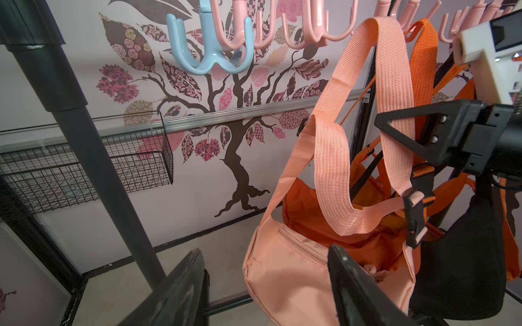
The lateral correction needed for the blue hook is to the left.
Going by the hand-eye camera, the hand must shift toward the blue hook up.
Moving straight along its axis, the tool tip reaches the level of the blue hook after 0.118 meters.
